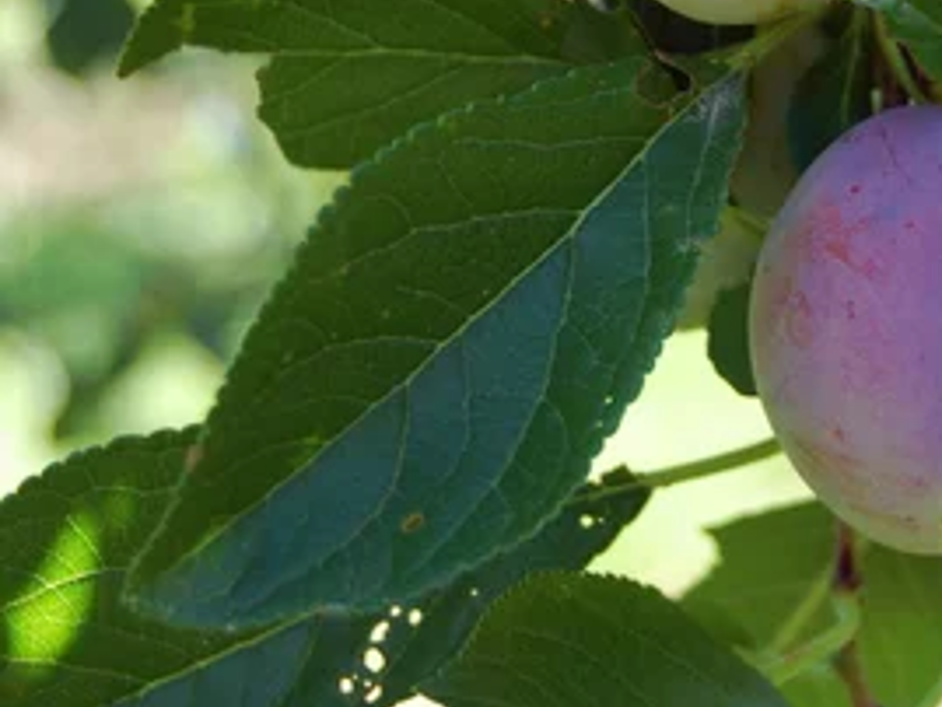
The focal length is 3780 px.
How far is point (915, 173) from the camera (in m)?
0.420
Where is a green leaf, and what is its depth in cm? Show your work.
Position in the image: (446, 351)
Endpoints: (187, 617), (733, 78)
Apparent size = √((733 − 187)² + (617 − 78)²) = 767 px
Physical size ≈ 8.1 cm
Depth = focal length × physical size ÷ apparent size = 3780 × 8.1 ÷ 767 = 39.9 cm
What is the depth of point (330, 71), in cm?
47.2
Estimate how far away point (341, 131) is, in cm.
47.6
